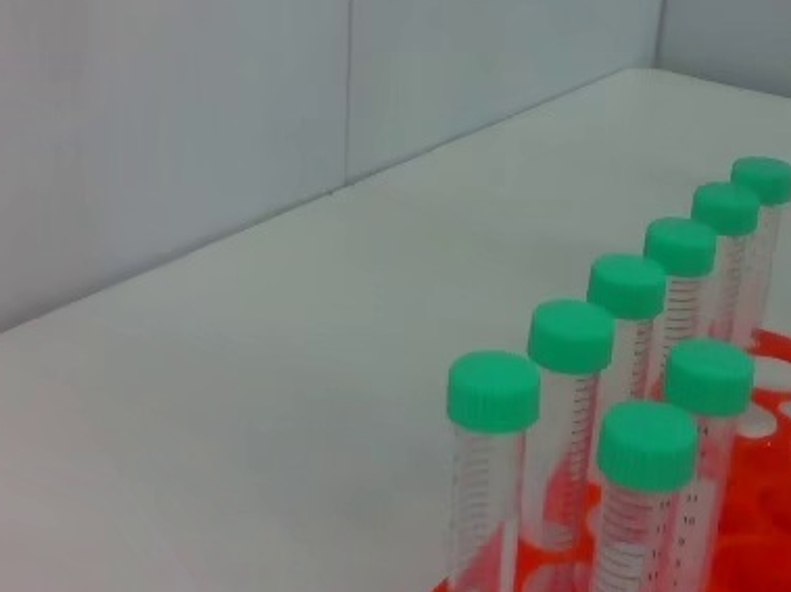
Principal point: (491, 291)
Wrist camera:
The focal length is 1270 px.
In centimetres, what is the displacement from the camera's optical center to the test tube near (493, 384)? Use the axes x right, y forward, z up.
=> 0.1, 28.0, -2.1
